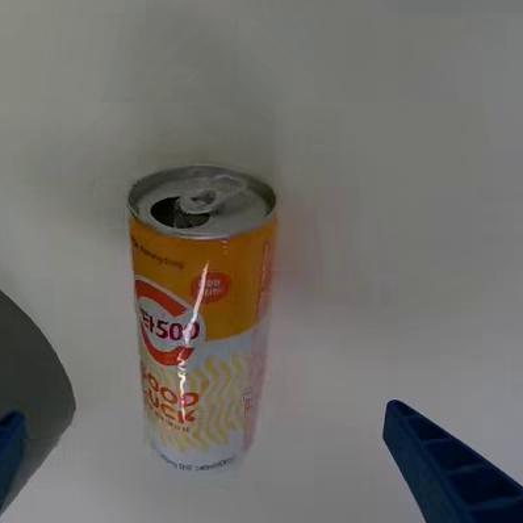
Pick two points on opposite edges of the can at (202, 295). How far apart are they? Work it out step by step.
Physical span ≈ 13.1 cm
Edge pixels: (202, 166), (202, 469)
Span in the image = 469 - 166 = 303 px
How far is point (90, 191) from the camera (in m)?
0.24
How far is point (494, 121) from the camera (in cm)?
15.0
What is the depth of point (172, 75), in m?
0.19
